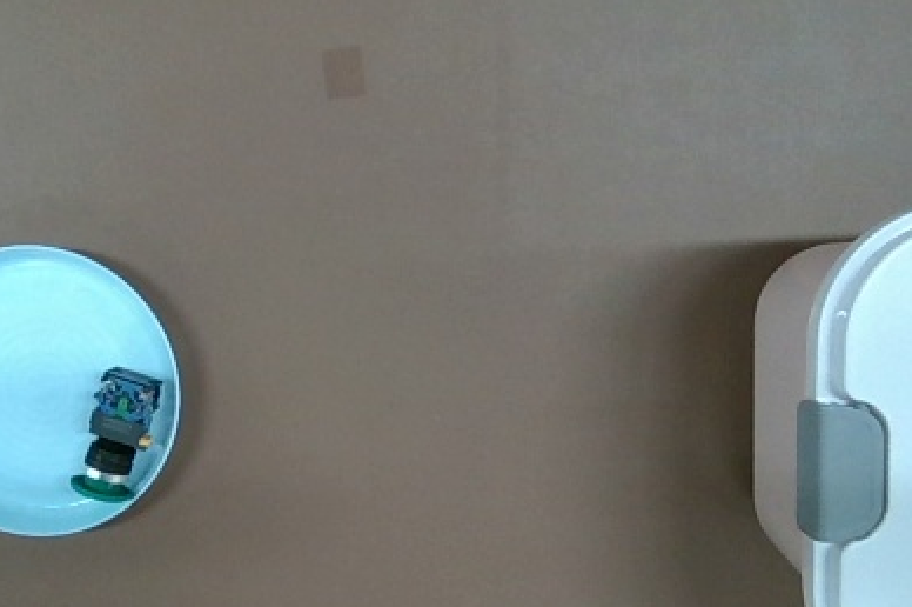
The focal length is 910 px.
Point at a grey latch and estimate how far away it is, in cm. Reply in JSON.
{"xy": [842, 438], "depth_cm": 41.1}
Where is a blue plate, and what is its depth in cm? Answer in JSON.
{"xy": [5, 344], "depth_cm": 58.1}
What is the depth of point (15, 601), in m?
0.60
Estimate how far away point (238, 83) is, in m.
0.56
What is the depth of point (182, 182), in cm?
56.5
